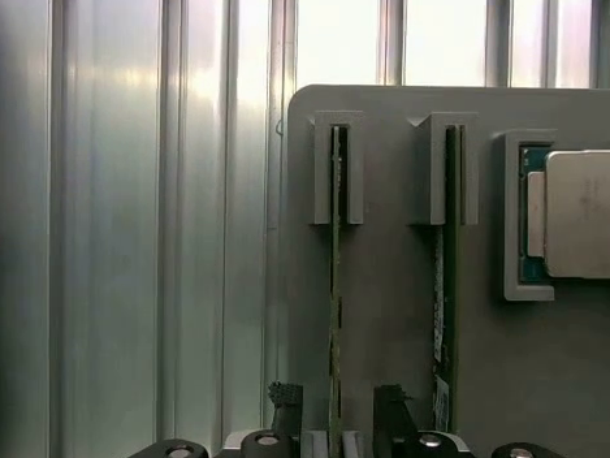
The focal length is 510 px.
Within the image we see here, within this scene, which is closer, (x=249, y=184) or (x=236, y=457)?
(x=236, y=457)

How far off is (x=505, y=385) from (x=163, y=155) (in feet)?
0.495

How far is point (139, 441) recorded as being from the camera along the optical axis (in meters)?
0.190

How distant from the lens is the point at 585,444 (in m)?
0.183

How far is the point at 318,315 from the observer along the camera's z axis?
184 millimetres

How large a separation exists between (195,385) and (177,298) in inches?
1.31

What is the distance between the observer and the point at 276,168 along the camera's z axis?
0.190 m

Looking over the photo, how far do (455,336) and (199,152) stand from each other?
0.111 metres

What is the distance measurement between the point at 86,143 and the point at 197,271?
0.062 metres

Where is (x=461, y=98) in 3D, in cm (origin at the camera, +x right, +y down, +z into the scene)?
(5.6, -4.7, 18.3)

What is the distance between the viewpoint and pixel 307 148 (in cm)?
18.2

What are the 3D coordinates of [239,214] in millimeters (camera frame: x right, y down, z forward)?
(-24, -5, 191)

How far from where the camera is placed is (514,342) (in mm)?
182

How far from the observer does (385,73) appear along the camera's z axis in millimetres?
192

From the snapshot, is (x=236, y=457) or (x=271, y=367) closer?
(x=236, y=457)

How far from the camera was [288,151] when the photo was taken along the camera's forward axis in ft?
0.607

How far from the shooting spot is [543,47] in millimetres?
191

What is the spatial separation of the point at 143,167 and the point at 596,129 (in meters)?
0.165

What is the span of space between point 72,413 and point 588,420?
0.627 ft

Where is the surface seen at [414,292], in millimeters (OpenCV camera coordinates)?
(39, 23, 181)

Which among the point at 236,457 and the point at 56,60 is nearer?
the point at 236,457
